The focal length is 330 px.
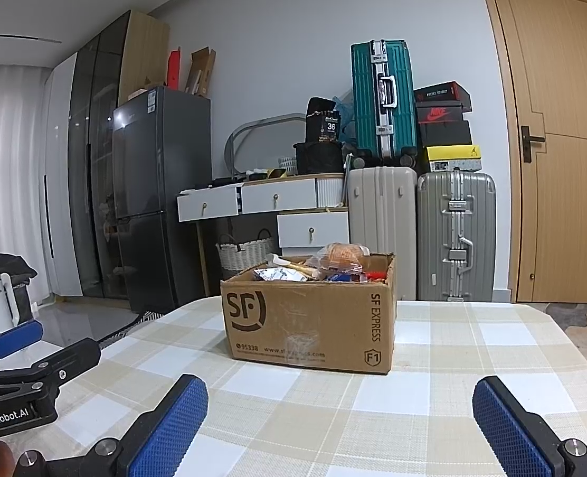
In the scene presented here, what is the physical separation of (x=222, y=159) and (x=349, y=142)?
3.478 ft

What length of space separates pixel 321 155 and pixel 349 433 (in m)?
1.47

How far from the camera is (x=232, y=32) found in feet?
7.14

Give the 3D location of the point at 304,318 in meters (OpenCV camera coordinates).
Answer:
(0.012, 0.085, 0.339)

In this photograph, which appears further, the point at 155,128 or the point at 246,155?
the point at 246,155

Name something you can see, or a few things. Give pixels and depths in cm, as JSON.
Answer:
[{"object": "checked-cloth counter", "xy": [378, 450], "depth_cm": 18.8}]

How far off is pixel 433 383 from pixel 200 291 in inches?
79.84

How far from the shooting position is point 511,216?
161.3 centimetres

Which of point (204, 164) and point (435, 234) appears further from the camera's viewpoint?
point (204, 164)

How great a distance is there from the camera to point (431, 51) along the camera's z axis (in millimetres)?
1681

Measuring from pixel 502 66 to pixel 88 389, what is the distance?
233.7 centimetres

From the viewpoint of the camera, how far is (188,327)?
1.647 ft

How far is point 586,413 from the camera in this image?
15.4 cm

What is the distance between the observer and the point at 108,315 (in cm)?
218.9

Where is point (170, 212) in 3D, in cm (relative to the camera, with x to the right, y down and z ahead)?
(-78.1, -18.2, 195.0)

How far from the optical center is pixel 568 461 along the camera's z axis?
0.129 ft

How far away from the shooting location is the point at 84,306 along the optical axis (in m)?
2.53

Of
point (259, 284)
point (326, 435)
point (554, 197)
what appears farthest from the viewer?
point (554, 197)
